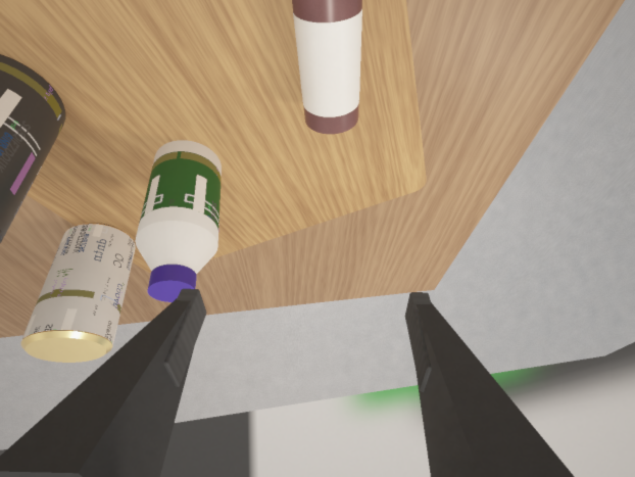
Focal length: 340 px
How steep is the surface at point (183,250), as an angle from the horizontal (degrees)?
59

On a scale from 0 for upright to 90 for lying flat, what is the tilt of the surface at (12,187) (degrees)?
0

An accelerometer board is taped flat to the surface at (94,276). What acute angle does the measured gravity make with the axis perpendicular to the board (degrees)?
90

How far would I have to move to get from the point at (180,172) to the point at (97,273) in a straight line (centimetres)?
14

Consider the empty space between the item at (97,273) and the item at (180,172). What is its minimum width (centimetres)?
9

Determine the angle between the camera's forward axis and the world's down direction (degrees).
53

